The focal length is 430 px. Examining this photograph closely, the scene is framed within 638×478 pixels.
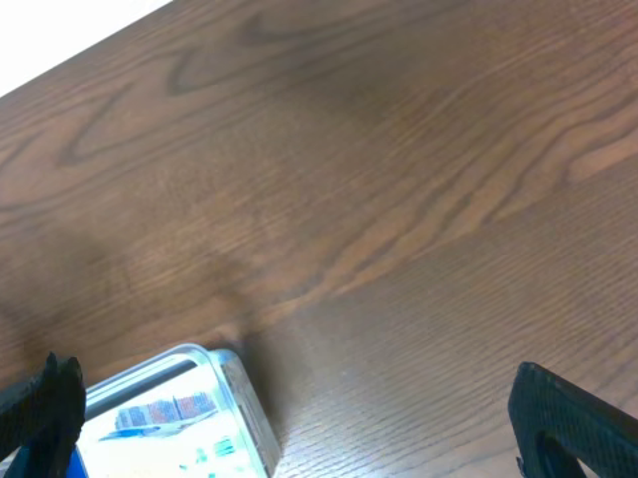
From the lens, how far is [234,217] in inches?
15.74

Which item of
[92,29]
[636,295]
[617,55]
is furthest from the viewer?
[92,29]

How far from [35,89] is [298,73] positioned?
0.29 metres

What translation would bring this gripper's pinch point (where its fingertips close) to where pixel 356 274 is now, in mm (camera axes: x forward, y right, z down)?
(284, 38, -4)

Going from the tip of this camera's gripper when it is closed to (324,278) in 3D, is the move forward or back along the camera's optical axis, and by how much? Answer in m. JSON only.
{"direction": "forward", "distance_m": 0.287}

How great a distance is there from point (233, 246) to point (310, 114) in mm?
143

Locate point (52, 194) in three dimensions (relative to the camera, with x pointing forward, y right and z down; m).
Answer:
(0.425, -0.273, -0.046)

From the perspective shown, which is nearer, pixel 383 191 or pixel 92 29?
pixel 383 191

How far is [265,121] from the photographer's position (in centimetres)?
41.1

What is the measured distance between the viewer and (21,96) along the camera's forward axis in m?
0.45

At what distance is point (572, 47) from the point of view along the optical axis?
389 mm

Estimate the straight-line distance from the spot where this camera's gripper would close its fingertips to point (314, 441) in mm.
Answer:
300

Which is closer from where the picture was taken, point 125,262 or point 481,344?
point 481,344

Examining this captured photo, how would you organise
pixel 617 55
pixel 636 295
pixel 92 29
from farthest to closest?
pixel 92 29
pixel 617 55
pixel 636 295

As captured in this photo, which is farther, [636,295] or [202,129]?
[202,129]

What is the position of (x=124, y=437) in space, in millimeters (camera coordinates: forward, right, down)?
(341, -158, 162)

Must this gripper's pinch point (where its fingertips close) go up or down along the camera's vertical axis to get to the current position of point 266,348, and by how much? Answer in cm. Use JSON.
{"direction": "down", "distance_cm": 6.2}

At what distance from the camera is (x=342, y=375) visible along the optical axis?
368mm

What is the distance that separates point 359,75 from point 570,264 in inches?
9.73

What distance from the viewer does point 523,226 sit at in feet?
1.21

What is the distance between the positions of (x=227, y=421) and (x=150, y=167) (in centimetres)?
25.1

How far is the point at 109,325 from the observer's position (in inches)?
15.65

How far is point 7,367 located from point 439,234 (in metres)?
0.43

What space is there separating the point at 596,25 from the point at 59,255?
543 millimetres

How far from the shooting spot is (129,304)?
1.307 ft

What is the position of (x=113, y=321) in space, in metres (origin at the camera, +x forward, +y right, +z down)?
(0.397, -0.194, 0.079)

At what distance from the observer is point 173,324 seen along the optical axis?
0.39 metres
